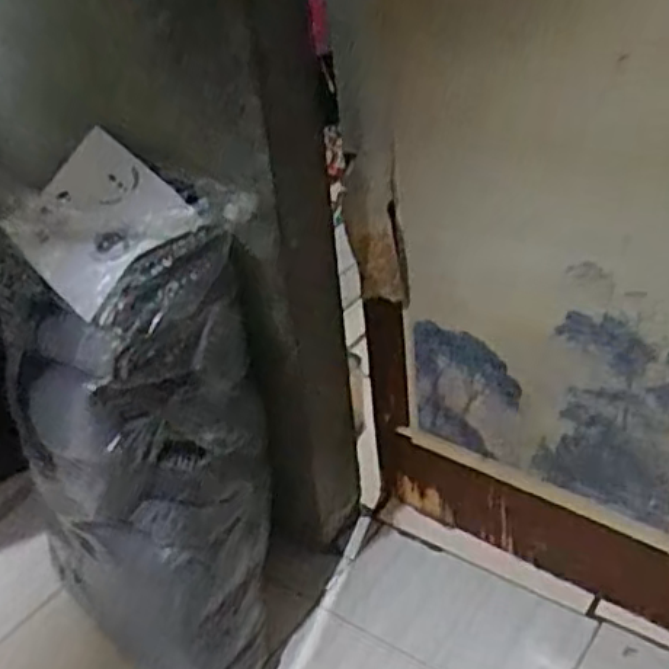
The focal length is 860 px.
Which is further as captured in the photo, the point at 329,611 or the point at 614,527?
the point at 329,611

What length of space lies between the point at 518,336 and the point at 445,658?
519mm

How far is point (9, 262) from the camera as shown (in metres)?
1.273

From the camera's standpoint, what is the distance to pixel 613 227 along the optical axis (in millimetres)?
1033

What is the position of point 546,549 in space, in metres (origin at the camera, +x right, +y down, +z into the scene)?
(0.346, 0.351, 1.418)

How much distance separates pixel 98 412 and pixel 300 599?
0.554 meters

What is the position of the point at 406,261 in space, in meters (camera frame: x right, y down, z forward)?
(0.112, -0.115, 1.343)

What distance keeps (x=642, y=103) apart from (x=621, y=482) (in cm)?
54.7

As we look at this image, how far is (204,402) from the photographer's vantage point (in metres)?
1.239

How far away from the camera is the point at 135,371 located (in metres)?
1.145

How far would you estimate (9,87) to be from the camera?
170.2cm

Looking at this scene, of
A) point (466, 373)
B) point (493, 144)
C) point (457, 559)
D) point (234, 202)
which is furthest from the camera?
point (457, 559)

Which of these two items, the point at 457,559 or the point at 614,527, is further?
the point at 457,559

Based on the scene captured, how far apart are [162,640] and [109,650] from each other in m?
0.106

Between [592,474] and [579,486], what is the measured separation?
1.57 inches

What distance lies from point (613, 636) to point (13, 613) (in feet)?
3.256

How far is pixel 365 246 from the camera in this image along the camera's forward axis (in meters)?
1.428

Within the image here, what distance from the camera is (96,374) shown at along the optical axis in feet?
3.732

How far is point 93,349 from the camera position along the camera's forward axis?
1.148 m

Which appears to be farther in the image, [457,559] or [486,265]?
[457,559]

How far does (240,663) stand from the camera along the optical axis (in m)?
1.315

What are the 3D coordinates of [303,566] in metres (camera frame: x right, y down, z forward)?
(-0.054, 0.399, 1.474)

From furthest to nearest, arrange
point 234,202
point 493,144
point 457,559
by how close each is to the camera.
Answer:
point 457,559 > point 234,202 > point 493,144
